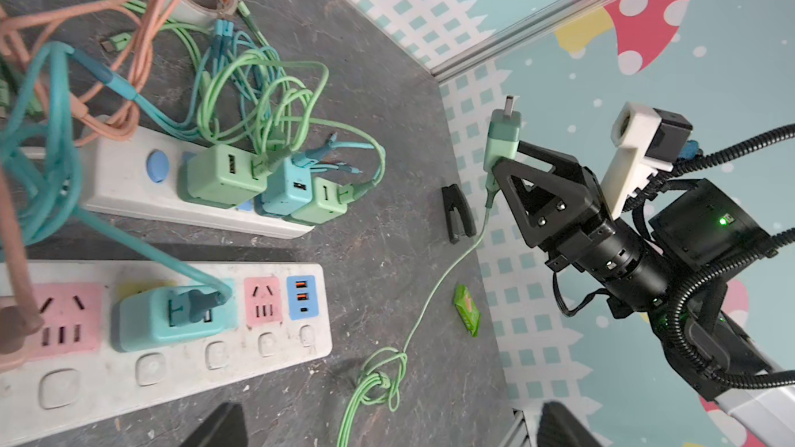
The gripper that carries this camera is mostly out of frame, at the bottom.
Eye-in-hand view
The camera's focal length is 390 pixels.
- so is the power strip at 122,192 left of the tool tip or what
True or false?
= True
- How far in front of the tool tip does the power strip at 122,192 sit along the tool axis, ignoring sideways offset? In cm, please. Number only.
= 15.0
